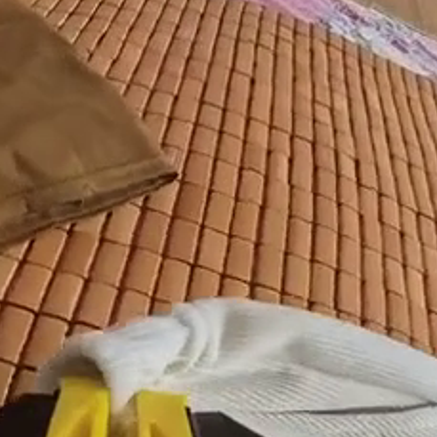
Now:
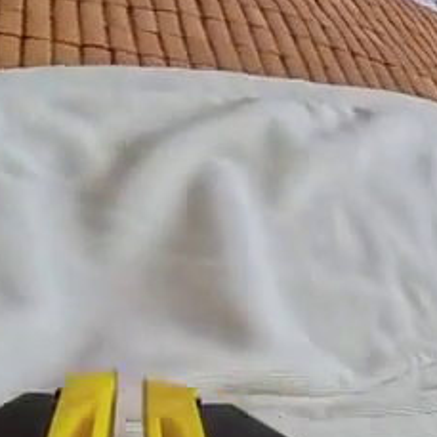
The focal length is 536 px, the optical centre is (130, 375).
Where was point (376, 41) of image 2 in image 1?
out of view
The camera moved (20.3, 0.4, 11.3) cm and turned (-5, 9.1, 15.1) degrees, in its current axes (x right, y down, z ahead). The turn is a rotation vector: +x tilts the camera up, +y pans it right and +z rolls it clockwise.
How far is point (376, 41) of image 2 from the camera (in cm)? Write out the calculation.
Match in image 1: out of view, so can't triangulate
Depth by eye ≈ 53.8 cm
